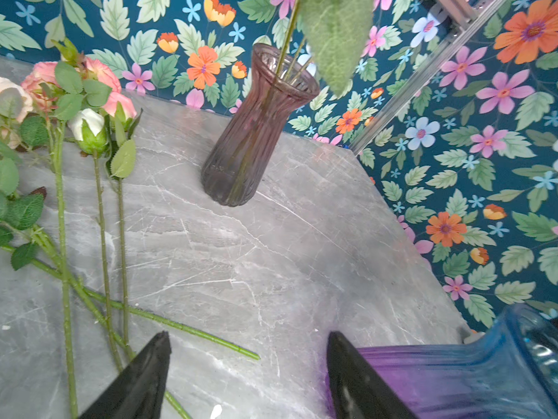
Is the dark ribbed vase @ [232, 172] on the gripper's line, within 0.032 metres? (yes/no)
No.
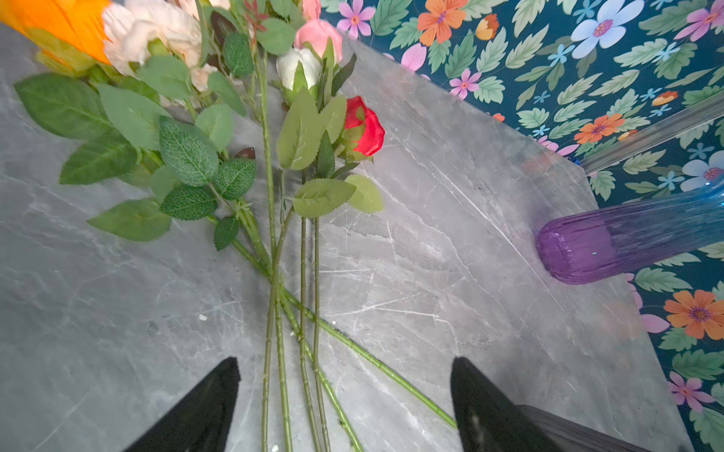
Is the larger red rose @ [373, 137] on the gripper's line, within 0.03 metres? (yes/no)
No.
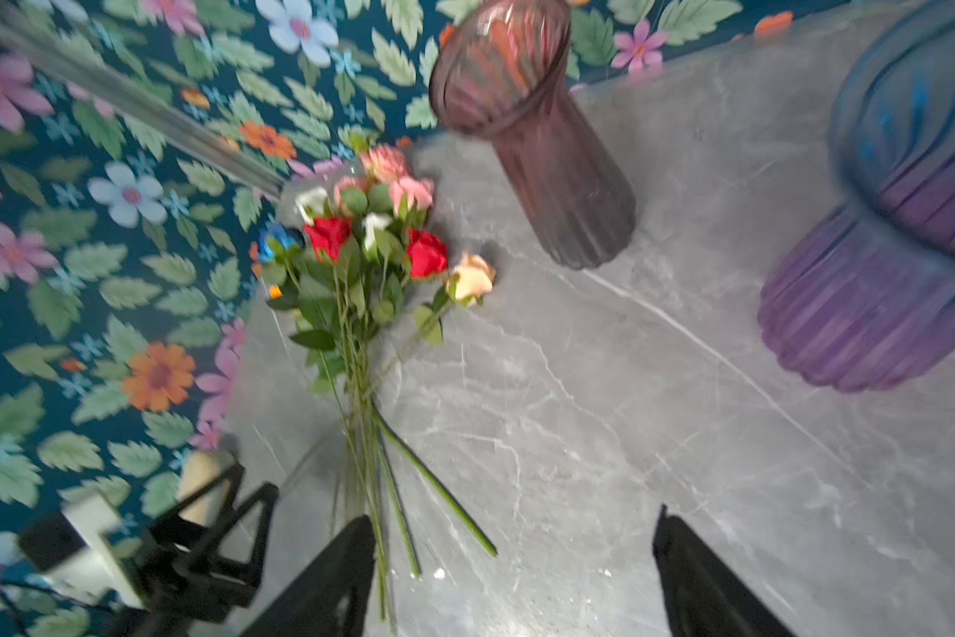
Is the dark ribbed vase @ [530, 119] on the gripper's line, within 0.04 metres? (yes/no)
No.
